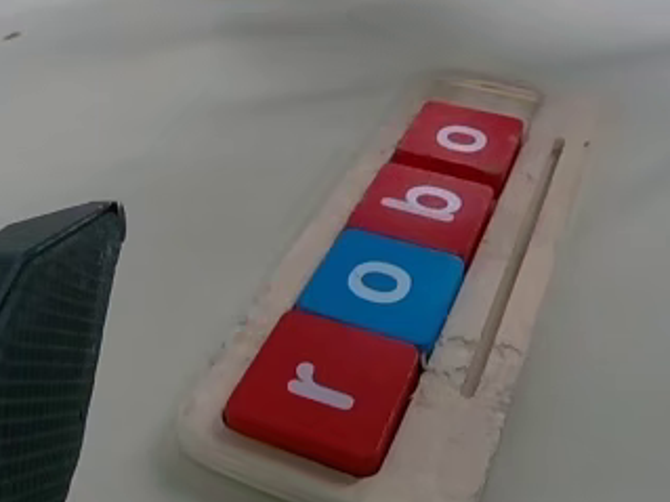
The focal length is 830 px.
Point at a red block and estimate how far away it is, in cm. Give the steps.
Location: (326, 389)
Edge pixels: (253, 363), (399, 416)
Size in the image = √((399 - 253)² + (416 - 363)²) = 155 px
Real size ≈ 3.4 cm
Depth = focal length · real size / size in the image = 830 · 3.4 / 155 = 18.2 cm
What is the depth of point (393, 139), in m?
0.26
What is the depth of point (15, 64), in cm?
31.6
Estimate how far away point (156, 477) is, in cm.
17.3
